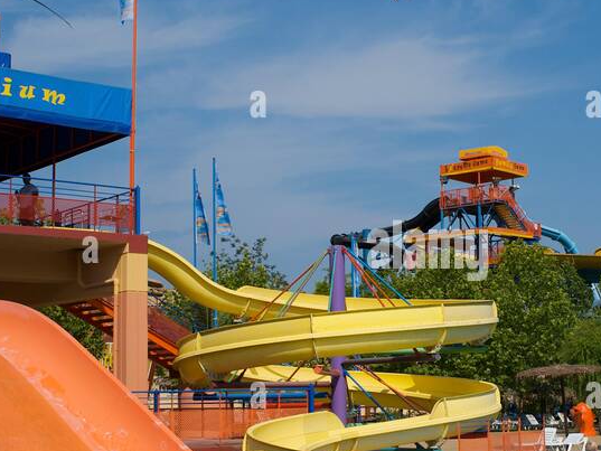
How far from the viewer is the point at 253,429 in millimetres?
16298

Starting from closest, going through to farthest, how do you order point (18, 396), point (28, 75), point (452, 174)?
1. point (18, 396)
2. point (28, 75)
3. point (452, 174)

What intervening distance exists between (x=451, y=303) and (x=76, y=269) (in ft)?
25.2

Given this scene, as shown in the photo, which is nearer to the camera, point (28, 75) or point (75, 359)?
point (75, 359)

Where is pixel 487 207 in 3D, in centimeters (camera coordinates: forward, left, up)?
(5501, -948, 92)

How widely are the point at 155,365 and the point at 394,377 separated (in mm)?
7403

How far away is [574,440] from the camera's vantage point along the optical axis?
25909mm

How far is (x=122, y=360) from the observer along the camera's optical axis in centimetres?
2035

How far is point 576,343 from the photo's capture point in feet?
113

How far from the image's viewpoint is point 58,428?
1337cm

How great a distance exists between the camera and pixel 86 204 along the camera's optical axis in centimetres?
2120

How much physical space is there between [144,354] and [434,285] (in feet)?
70.3

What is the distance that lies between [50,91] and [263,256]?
2414 cm

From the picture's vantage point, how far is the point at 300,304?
25.2m

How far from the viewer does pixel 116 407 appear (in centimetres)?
1348

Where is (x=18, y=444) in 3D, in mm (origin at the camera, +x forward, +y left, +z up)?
(13076, 3268, -2573)

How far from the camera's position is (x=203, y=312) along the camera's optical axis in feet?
155

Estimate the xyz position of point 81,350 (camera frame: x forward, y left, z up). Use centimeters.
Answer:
(1416, 275, -160)

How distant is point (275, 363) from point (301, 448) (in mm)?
1695

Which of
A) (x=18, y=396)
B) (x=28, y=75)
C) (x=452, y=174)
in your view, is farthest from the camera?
(x=452, y=174)

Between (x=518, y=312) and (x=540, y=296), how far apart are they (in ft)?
5.08

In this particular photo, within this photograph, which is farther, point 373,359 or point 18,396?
point 373,359
